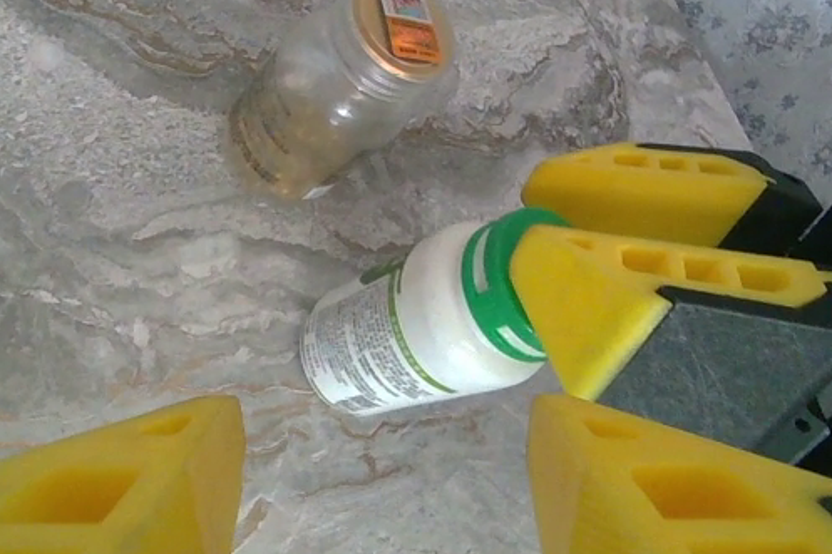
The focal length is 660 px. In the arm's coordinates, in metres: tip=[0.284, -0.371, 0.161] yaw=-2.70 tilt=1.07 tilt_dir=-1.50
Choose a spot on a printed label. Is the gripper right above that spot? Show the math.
Printed label: at (394, 343)
Where the gripper would land: (131, 494)
Gap right in the picture ≈ 0.052 m
Gap up in the picture ≈ 0.037 m
Picture right, in the arm's axes = (cos(yaw), sin(yaw)) = (cos(-2.70), sin(-2.70)) = (-0.904, -0.427)
Picture up, in the arm's axes = (-sin(yaw), cos(yaw)) = (0.427, -0.904)
Move = gap right · picture right + gap up · picture up = 0.052 · (-0.904, -0.427) + 0.037 · (0.427, -0.904) = (-0.031, -0.056) m
Goal = tip + move = (0.284, -0.371) + (-0.031, -0.056) = (0.253, -0.427) m
Length of the move = √((-0.031)² + (-0.056)²) = 0.064 m
Lined up (within 0.02 m)? 0.064 ≥ 0.02, so no
